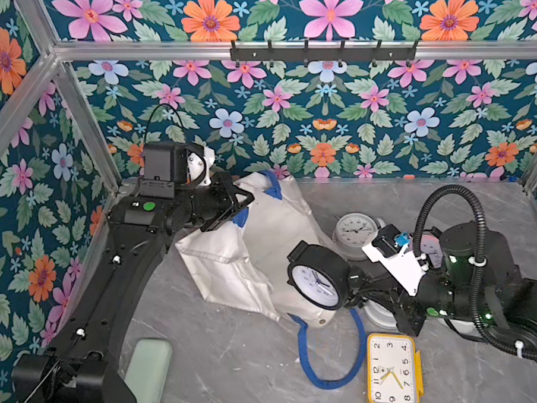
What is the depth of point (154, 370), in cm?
86.3
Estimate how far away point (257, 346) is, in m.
0.936
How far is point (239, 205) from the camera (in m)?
0.744
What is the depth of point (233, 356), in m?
0.919
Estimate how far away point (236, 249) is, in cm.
79.6
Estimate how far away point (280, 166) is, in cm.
123.4
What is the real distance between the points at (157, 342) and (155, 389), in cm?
8.8
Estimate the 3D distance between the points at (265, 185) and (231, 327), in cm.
34.6
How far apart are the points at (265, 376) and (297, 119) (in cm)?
62.3
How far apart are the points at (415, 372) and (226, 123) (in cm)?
74.4
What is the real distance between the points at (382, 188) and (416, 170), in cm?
11.6
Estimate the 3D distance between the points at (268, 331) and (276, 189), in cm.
34.3
